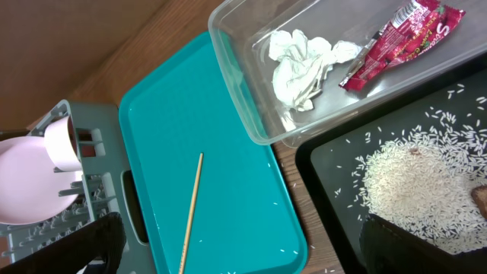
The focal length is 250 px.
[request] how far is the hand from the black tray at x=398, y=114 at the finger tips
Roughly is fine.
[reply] 282 mm
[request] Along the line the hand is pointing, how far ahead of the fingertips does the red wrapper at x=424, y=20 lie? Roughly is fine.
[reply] 230 mm
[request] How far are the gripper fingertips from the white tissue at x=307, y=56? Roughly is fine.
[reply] 292 mm
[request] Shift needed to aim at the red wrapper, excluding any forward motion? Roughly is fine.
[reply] 202 mm right / 75 mm up
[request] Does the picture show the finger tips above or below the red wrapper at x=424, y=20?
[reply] below
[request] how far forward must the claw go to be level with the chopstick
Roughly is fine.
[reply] 304 mm
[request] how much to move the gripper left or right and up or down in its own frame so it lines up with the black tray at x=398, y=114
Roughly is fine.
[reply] 187 mm right / 28 mm down
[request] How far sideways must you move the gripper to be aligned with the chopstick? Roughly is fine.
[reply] 74 mm left
